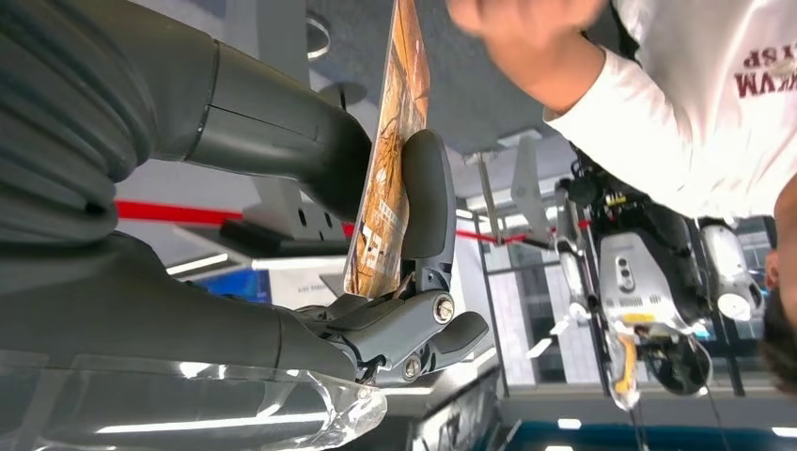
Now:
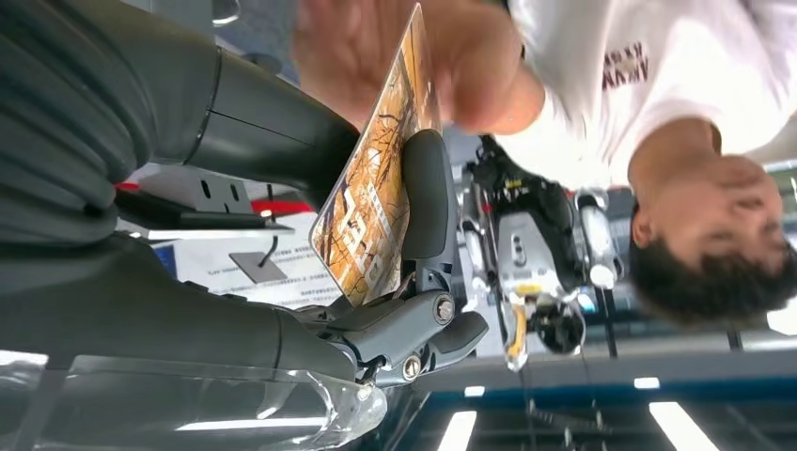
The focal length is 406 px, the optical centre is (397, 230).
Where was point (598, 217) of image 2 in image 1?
[726, 237]
